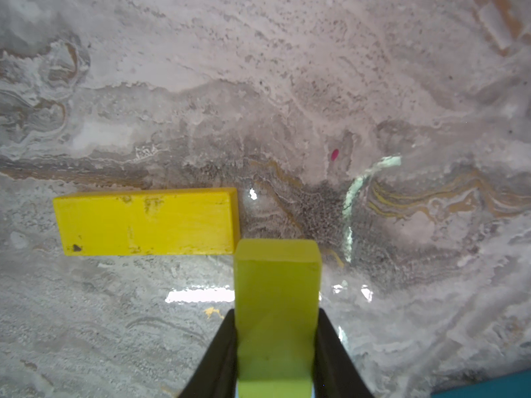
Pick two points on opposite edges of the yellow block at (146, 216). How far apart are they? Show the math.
True size ≈ 2.9 cm
Edges: (146, 190), (147, 254)
Size in the image = √((147 - 146)² + (254 - 190)²) = 64 px
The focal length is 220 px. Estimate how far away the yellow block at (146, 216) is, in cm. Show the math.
Distance = focal length · true size / size in the image = 220 · 2.9 / 64 = 10.0 cm
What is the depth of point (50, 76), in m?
0.112
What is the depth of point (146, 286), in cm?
13.0
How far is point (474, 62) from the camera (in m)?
0.098
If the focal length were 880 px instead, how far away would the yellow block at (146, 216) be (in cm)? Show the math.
Distance = focal length · true size / size in the image = 880 · 2.9 / 64 = 39.9 cm
